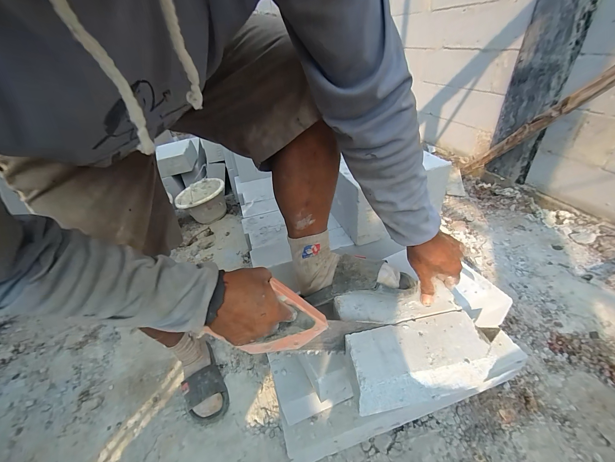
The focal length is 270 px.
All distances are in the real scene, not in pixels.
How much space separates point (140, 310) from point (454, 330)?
42.1 cm

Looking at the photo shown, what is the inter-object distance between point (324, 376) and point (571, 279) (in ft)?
3.507

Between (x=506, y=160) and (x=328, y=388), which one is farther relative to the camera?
(x=506, y=160)

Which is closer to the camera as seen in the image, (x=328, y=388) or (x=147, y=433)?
(x=328, y=388)

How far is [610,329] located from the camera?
0.811 metres

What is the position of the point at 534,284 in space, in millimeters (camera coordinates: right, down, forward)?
(822, 193, 966)

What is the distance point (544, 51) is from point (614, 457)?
1493 millimetres

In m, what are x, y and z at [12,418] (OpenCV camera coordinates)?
(-0.820, 0.522, 0.744)

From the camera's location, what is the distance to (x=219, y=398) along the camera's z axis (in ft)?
2.315

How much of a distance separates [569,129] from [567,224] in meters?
0.438

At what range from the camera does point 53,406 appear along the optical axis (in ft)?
2.461

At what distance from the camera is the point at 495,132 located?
5.050ft

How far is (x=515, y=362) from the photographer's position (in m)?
0.656

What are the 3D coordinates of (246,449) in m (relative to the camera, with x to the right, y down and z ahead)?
(-0.145, 0.522, 0.641)

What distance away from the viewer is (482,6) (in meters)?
1.401

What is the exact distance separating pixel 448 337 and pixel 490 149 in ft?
5.250

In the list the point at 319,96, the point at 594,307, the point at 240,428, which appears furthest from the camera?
the point at 594,307

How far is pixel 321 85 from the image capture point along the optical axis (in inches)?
11.49

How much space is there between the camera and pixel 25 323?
102.8 cm

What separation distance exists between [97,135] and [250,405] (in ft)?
2.401

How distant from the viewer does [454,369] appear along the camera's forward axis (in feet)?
1.207

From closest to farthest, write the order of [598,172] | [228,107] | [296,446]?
[228,107], [296,446], [598,172]

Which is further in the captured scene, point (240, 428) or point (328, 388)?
point (240, 428)
